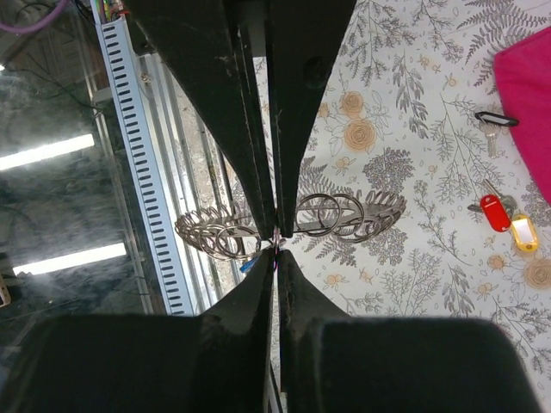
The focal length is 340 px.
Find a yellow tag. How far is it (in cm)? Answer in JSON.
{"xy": [523, 233], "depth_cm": 41.2}
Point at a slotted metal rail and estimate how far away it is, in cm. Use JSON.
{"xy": [139, 155], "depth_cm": 46.8}
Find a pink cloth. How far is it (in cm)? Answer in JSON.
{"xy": [529, 86], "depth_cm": 38.3}
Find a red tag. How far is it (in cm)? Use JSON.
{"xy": [492, 212], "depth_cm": 41.2}
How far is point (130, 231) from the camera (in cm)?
48.2
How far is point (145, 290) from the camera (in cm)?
49.0
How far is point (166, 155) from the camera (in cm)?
46.4
